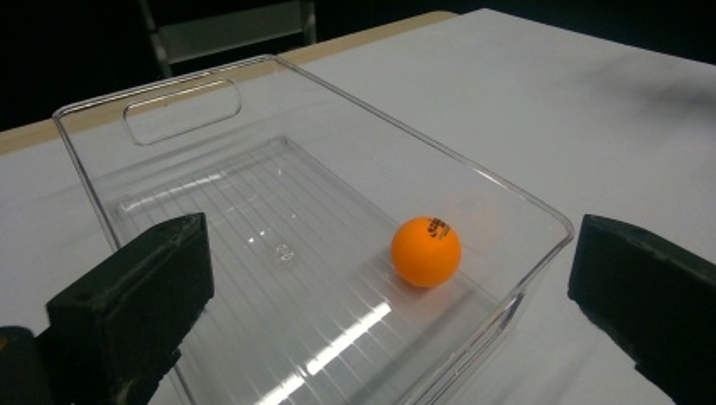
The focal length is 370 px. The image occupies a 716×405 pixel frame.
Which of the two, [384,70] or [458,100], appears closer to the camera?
[458,100]

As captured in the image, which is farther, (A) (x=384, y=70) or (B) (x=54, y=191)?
(A) (x=384, y=70)

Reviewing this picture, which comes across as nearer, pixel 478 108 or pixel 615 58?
pixel 478 108

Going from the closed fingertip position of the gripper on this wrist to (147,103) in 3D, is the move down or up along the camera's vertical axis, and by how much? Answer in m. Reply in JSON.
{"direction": "up", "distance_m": 0.078}

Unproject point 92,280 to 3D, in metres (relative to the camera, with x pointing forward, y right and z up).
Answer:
(0.058, -0.042, -0.012)

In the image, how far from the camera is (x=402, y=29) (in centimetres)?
66.4

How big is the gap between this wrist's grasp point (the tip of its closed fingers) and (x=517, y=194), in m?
0.097

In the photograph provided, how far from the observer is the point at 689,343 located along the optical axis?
0.208 feet

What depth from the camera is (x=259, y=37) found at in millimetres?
1894

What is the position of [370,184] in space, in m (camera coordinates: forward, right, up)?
(0.300, 0.010, 0.015)

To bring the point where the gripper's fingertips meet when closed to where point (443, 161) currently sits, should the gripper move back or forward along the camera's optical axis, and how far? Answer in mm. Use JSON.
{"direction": "forward", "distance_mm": 96}

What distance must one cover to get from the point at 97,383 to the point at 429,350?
171mm

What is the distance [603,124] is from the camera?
384mm

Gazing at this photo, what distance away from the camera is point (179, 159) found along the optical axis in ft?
1.059

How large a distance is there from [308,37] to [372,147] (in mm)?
1984

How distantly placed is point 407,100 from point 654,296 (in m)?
0.371

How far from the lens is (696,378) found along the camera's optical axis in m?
0.063

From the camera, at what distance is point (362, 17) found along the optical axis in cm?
205.2

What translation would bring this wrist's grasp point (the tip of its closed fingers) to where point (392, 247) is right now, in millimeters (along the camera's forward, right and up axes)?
(98, 10, -18)

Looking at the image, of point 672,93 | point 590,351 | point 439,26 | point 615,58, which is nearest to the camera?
point 590,351

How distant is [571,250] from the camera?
25.4 centimetres

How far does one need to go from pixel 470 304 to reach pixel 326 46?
0.507 m

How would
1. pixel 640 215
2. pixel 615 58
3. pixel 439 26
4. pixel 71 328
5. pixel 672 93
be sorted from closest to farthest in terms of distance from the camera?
pixel 71 328, pixel 640 215, pixel 672 93, pixel 615 58, pixel 439 26

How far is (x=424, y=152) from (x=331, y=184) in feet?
0.336

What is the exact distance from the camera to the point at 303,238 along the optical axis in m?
0.256

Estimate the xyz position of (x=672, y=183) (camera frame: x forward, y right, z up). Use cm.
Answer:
(31.1, 26.9, 1.7)

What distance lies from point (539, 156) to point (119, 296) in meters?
0.353
